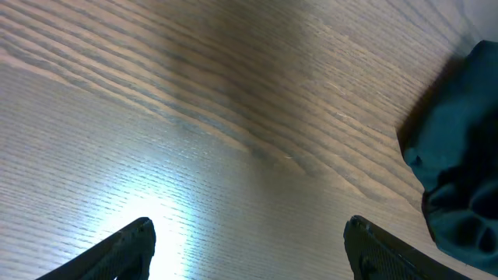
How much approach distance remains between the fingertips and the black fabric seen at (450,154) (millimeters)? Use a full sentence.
The gripper's remaining advance to be level with the black fabric seen at (450,154) is 155 mm.
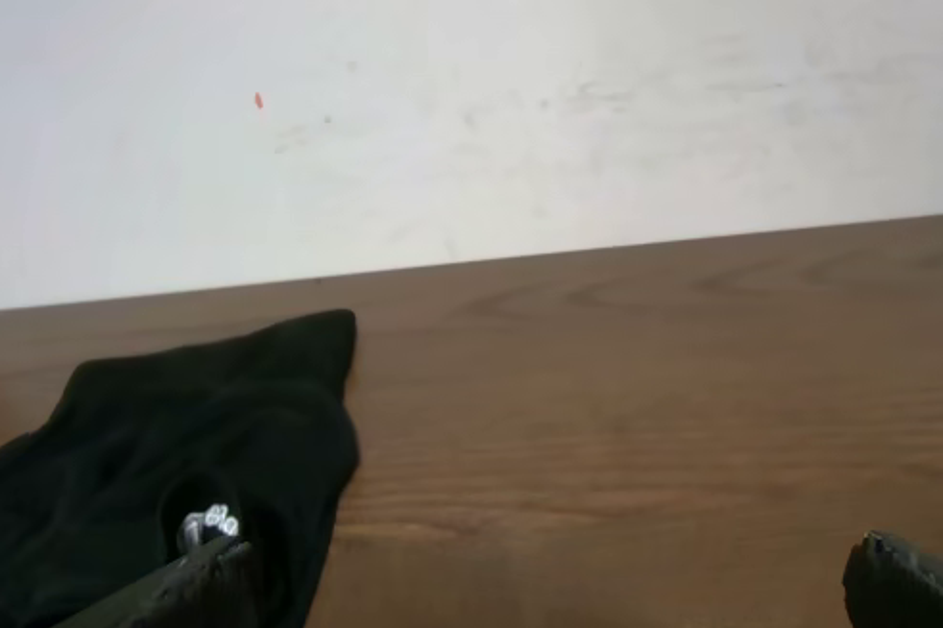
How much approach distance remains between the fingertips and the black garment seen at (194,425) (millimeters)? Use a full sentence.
The gripper's remaining advance to be level with the black garment seen at (194,425) is 236 mm.
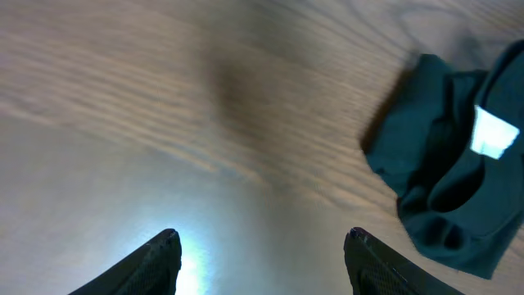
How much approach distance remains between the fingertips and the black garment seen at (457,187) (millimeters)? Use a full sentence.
The gripper's remaining advance to be level with the black garment seen at (457,187) is 144 mm.
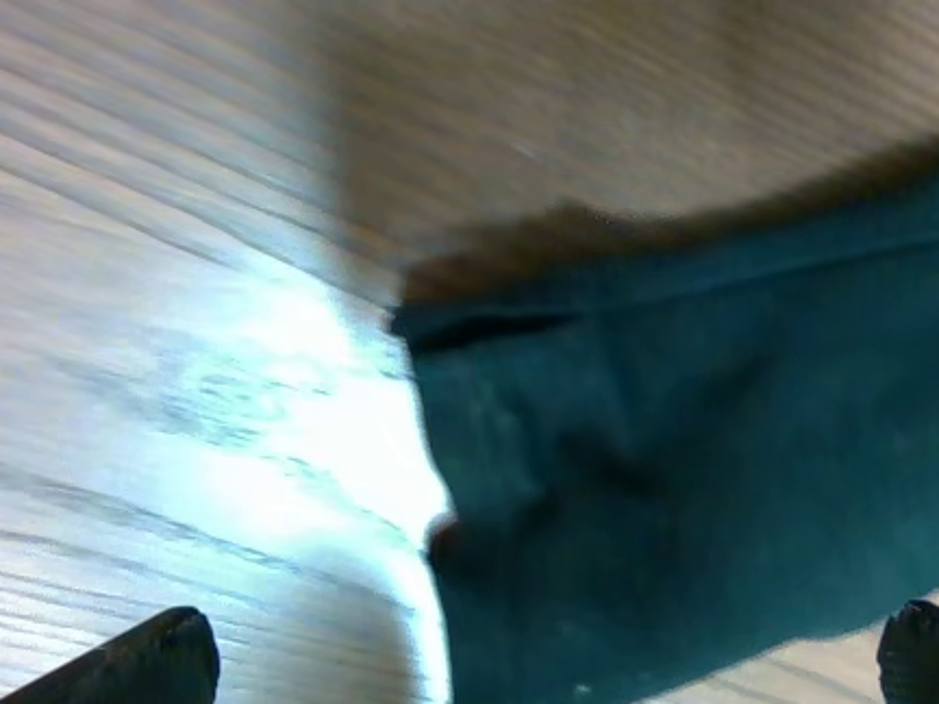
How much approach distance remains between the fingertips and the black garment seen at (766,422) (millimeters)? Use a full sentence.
The gripper's remaining advance to be level with the black garment seen at (766,422) is 91 mm.
